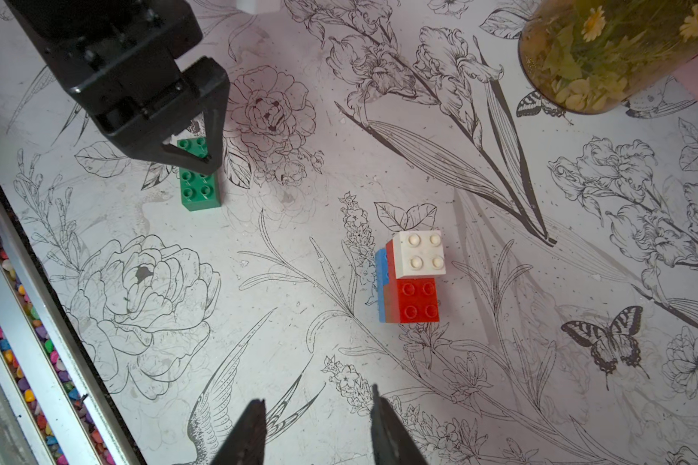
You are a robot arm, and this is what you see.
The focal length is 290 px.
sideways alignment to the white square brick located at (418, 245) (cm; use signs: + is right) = 7.2
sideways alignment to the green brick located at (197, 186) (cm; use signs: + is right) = -11.7
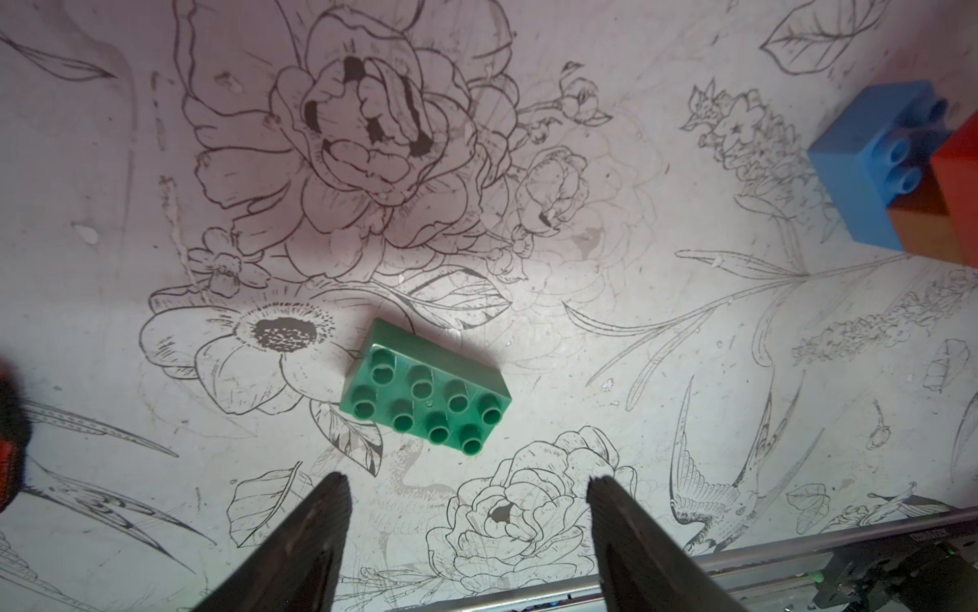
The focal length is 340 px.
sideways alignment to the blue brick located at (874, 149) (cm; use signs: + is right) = 15.7
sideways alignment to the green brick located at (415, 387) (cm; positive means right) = -2.3
